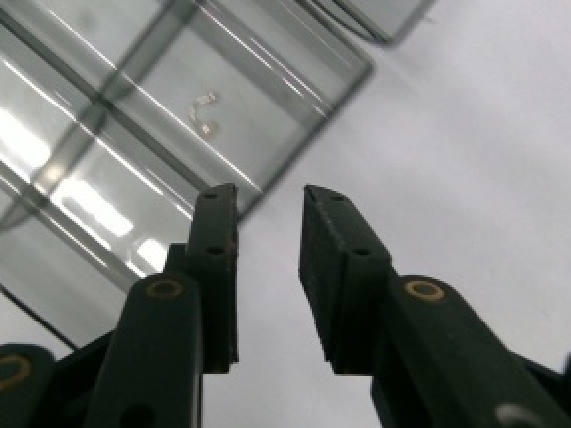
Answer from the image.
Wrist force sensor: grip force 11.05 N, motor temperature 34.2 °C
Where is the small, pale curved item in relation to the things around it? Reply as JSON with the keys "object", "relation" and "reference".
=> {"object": "small pale curved item", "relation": "in", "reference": "clear divided container"}
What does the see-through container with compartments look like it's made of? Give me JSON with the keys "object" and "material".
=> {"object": "see-through container with compartments", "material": "clear plastic or glass"}
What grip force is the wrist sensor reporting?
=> The wrist sensor reports a grip force of 11.05 N.
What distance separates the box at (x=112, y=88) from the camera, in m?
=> 0.157
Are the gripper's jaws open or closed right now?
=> Open, with nothing between them
